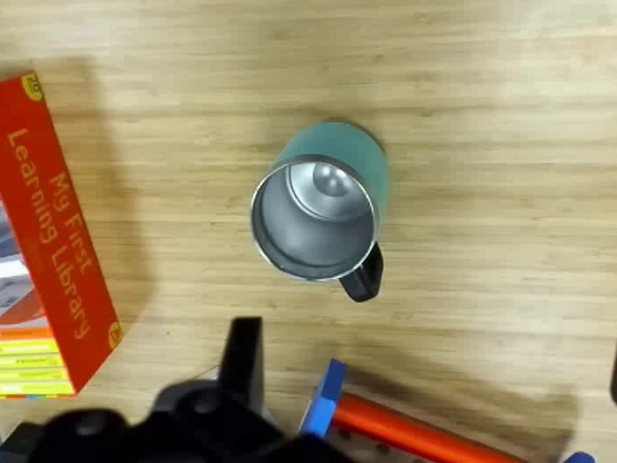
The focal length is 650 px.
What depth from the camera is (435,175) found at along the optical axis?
51.8 cm

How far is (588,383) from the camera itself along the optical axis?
0.570 metres

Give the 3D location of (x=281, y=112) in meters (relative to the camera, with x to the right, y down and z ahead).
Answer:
(-0.021, -0.094, 0.522)

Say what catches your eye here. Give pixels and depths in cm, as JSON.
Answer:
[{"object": "orange bar", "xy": [436, 441], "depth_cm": 58.9}, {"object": "table", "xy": [552, 117], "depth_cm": 48.3}, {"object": "teal mug", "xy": [317, 205], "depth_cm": 51.7}]

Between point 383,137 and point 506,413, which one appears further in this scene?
point 506,413

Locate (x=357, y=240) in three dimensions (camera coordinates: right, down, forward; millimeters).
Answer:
(36, 7, 483)

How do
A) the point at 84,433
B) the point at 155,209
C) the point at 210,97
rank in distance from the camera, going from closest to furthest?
the point at 84,433 → the point at 210,97 → the point at 155,209

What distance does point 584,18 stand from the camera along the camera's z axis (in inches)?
17.83

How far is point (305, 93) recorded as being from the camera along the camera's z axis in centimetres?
51.2

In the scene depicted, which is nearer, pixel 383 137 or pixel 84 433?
pixel 84 433

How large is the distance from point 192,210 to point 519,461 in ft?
1.245

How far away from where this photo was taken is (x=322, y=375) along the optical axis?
613 millimetres

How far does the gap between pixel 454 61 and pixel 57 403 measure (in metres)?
0.541

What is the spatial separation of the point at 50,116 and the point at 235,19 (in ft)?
0.611

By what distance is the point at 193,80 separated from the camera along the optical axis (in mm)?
526

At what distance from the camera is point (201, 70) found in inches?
20.54

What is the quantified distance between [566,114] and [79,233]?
420mm

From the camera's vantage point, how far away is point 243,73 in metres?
0.516
